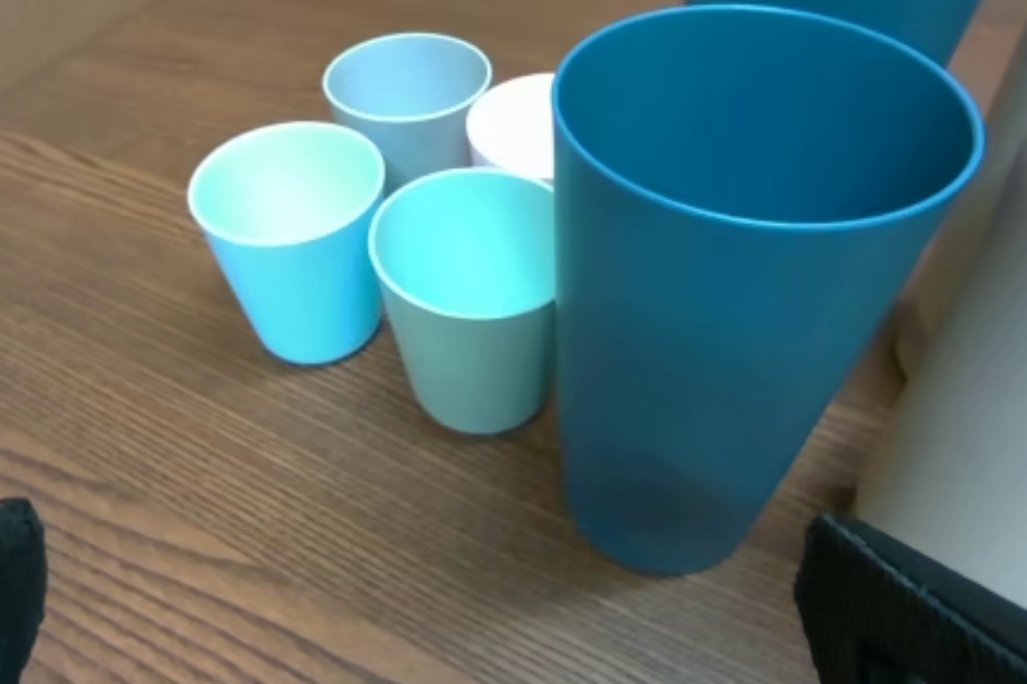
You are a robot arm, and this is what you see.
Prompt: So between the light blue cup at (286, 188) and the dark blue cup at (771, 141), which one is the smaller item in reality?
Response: light blue cup

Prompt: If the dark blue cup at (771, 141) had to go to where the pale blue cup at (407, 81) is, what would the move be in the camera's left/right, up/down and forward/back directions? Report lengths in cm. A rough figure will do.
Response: 11 to the left, 6 up, 17 forward

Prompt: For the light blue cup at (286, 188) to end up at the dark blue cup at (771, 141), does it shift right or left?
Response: right

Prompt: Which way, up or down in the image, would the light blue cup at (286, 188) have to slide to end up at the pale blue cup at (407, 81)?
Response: up

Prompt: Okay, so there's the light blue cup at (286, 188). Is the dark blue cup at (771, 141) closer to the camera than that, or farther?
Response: closer

